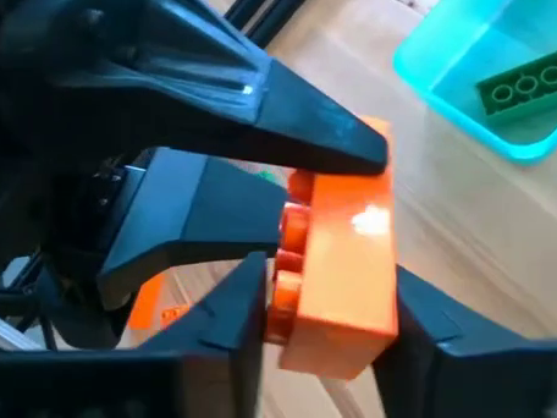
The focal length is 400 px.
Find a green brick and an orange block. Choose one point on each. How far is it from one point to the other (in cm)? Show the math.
Green brick: pixel (542, 86), depth ≈ 28.9 cm
Orange block: pixel (338, 330), depth ≈ 7.7 cm
Difference in the image plane ≈ 21.4 cm
Depth difference = 28.9 - 7.7 = 21.2 cm
Total distance = √(difference in the image plane² + depth difference²) = √(21.4² + 21.2²) = 30.1 cm
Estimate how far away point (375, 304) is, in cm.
7.9
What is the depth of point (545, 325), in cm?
26.4
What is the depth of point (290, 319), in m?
0.082
